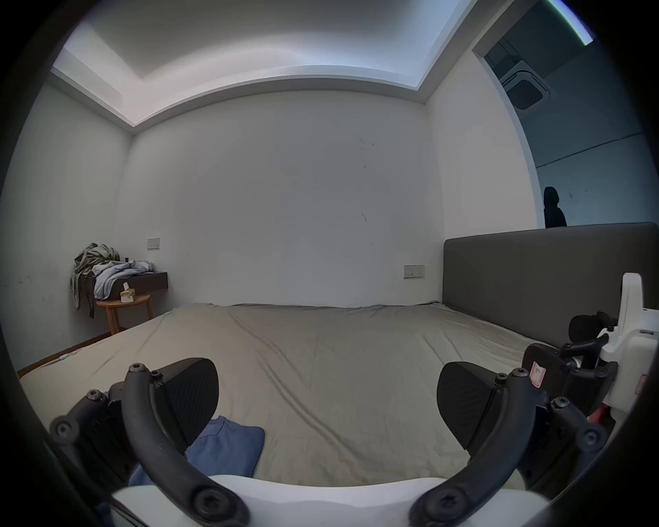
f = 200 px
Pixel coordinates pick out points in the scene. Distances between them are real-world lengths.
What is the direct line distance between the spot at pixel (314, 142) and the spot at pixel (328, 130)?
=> 0.17 m.
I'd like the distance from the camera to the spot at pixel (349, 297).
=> 1.38 m.
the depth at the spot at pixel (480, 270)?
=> 0.94 m.
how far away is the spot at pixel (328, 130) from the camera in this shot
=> 1.30 m.
